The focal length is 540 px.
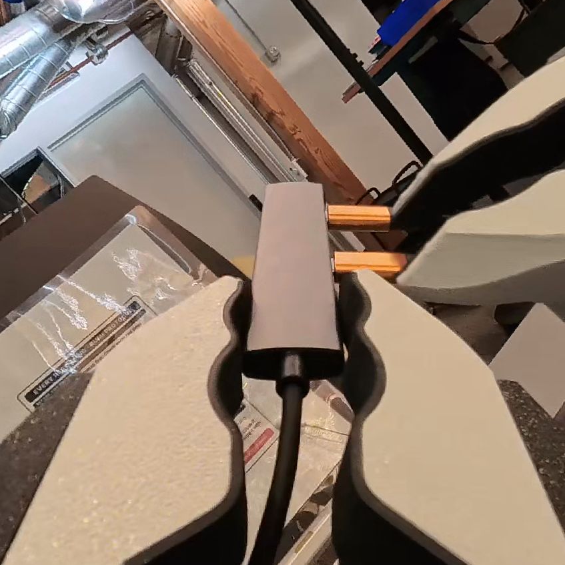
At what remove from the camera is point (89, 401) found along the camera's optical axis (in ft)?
0.285

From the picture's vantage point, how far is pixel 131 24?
4381 millimetres

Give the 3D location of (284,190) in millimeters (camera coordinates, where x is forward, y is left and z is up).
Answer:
(171, -1, 28)

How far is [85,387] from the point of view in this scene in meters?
0.091

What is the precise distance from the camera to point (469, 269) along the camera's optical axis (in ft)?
0.400

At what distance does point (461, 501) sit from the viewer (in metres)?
0.070

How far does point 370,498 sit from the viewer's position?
0.229 feet

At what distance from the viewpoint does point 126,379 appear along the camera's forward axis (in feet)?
0.302

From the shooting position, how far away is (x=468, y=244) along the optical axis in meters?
0.122

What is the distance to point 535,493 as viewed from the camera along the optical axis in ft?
0.231
